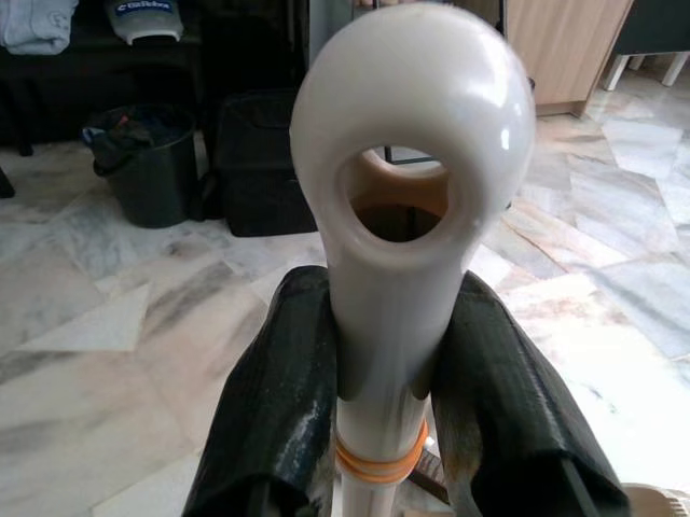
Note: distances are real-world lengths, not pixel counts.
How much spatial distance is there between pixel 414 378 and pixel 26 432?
103.4cm

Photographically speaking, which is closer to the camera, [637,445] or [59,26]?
[637,445]

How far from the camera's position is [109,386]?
2.911 ft

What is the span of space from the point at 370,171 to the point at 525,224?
138.4cm

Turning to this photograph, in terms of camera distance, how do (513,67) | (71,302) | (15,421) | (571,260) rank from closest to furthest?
(513,67) → (15,421) → (71,302) → (571,260)

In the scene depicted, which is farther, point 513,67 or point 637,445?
point 637,445

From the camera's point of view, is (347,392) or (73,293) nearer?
(347,392)

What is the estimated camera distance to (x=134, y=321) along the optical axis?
998 millimetres

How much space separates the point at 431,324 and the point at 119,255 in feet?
4.079

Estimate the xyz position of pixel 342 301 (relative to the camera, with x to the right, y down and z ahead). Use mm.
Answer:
(-1, 7, 69)

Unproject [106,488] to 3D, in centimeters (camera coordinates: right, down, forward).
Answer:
(-44.0, 41.9, 78.0)

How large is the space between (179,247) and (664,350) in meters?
1.253

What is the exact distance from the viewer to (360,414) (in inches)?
3.56

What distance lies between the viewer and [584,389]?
0.951 meters

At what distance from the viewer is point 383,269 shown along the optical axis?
0.061 m

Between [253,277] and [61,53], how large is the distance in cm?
72.2

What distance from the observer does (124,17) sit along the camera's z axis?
110.6 centimetres

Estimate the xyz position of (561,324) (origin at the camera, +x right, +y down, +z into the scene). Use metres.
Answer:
(0.520, 0.169, 1.070)

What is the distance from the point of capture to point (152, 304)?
1037 millimetres

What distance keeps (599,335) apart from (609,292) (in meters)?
0.166

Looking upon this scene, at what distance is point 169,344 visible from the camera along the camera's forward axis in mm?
960

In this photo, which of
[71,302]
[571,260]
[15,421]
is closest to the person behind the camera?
[15,421]

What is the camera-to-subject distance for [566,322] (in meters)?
1.077
